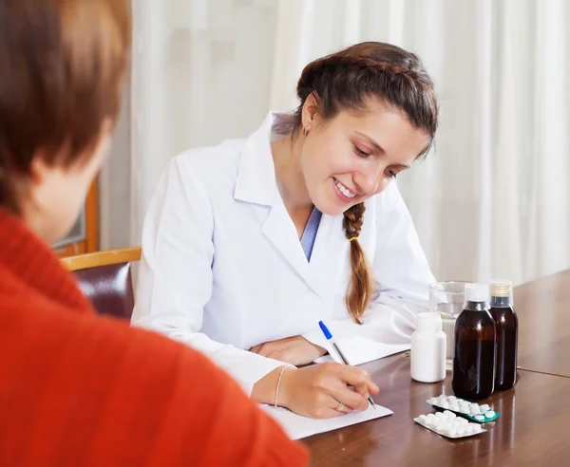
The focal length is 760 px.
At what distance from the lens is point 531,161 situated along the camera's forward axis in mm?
2578

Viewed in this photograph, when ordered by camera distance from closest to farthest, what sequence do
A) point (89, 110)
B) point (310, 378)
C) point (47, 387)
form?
point (47, 387) < point (89, 110) < point (310, 378)

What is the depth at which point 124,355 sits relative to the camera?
1.28 feet

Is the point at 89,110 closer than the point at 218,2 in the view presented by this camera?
Yes

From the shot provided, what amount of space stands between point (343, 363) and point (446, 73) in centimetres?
159

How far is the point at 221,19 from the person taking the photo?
309cm

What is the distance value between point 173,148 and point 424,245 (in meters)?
1.19

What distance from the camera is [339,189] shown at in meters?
1.55

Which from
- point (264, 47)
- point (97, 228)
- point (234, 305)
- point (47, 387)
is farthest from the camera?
point (97, 228)

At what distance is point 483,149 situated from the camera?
2.60m

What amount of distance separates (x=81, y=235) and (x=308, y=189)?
217 centimetres

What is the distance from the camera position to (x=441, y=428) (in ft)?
3.39

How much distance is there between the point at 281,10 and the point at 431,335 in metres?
1.92

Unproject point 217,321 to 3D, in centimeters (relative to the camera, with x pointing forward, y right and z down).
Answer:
(159, -14, 18)

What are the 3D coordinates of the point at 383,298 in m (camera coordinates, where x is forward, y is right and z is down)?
(1.73, 0.22, 0.15)

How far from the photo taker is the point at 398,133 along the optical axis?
1.46 metres

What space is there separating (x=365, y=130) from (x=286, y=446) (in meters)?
1.10

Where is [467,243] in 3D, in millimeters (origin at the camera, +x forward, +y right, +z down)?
(2701, 648, 35)

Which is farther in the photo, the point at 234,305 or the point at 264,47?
the point at 264,47

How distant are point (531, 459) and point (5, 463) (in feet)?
2.46

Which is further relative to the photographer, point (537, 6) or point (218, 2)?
point (218, 2)

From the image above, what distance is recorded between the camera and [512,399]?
3.86ft

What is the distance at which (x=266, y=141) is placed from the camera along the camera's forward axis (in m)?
1.64
